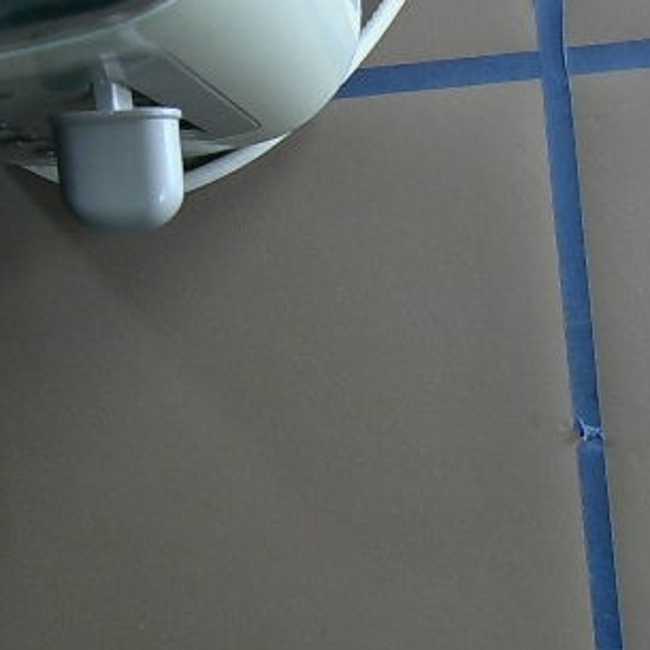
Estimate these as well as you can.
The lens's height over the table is 354mm.
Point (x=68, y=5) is 177mm above the table.
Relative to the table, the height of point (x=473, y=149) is 0mm.
